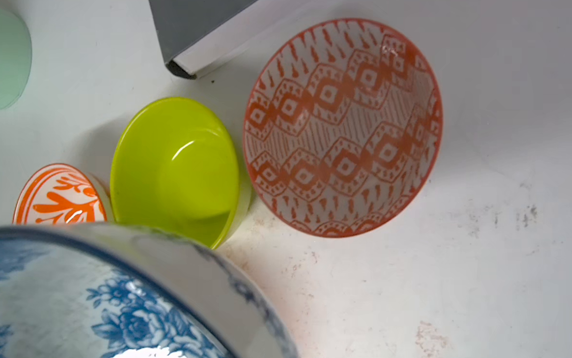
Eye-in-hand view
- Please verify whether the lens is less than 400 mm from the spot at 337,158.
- Yes.
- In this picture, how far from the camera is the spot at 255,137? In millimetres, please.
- Roughly 211 mm.
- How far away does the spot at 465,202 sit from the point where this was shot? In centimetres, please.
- It's roughly 20.8 cm from the lens.
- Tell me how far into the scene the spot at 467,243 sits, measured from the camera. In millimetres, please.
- The depth is 205 mm.
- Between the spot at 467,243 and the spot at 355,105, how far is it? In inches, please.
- Best guess: 4.5 in.
